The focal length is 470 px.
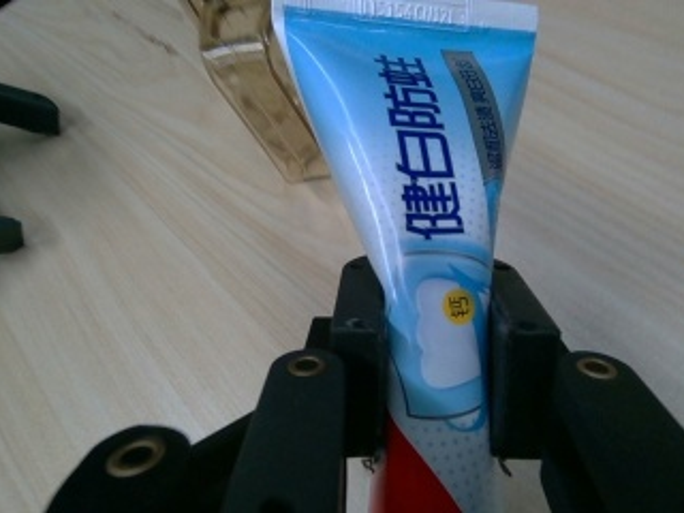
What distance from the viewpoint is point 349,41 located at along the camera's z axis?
0.088 m

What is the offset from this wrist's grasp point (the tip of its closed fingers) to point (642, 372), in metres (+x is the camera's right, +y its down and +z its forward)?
(0.079, 0.031, 0.031)

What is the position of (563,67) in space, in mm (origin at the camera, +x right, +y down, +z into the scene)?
(103, -88, 207)

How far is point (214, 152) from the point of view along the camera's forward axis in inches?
9.63

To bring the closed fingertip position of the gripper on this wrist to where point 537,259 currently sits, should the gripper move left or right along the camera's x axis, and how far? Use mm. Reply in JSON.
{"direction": "right", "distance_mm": 56}

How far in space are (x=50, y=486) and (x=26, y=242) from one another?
0.129 metres

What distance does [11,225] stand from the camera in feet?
0.776

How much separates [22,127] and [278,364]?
28.6 cm

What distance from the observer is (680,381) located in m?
0.138

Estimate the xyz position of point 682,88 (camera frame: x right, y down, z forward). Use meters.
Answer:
(0.144, -0.071, 0.184)

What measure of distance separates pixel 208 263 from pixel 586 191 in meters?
0.163

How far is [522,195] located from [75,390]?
201mm

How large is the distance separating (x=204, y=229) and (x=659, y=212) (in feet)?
0.629

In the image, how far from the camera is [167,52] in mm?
300

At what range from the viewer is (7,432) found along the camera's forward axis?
0.201m

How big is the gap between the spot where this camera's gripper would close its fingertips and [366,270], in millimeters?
21

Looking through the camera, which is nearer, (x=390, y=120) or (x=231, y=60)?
(x=390, y=120)

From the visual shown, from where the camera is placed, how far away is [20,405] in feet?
0.674

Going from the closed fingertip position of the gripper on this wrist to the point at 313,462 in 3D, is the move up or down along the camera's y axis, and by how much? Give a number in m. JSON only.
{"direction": "down", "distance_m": 0.016}

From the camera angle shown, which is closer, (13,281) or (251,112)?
(251,112)

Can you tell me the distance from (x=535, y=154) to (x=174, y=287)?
16.7 cm

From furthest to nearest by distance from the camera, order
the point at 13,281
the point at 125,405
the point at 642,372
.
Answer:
1. the point at 13,281
2. the point at 125,405
3. the point at 642,372

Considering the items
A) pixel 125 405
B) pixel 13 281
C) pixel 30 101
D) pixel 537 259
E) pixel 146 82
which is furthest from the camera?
pixel 146 82

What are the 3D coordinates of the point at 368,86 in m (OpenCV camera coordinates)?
(0.005, -0.032, 0.086)

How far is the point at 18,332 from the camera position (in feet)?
0.740

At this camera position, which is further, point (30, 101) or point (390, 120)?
point (30, 101)

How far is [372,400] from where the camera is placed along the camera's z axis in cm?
7.6
